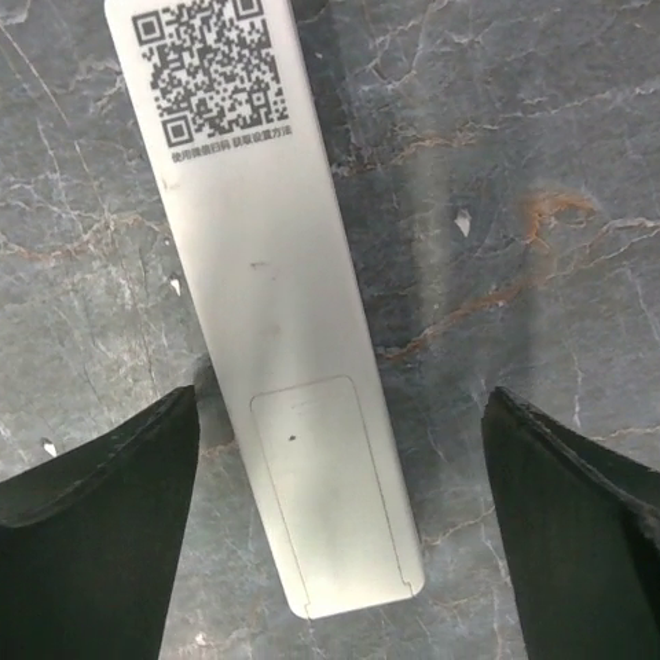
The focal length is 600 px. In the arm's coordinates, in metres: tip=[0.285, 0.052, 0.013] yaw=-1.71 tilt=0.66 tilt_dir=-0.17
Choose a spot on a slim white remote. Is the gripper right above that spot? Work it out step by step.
Slim white remote: pixel (290, 344)
Going straight down, the gripper lands at: (341, 398)
Gap right in the picture ≈ -0.011 m
Gap up in the picture ≈ 0.018 m
Picture right, in the arm's axes = (cos(yaw), sin(yaw)) = (cos(-1.71), sin(-1.71)) = (-0.139, -0.990)
Picture up, in the arm's axes = (-sin(yaw), cos(yaw)) = (0.990, -0.139)
Move = gap right × picture right + gap up × picture up = -0.011 × (-0.139, -0.990) + 0.018 × (0.990, -0.139) = (0.019, 0.008) m
New position = tip + move = (0.285, 0.052) + (0.019, 0.008) = (0.304, 0.060) m
Distance to move = √(0.019² + 0.008²) = 0.021 m
Lined up (within 0.02 m)? 0.021 ≥ 0.02, so no
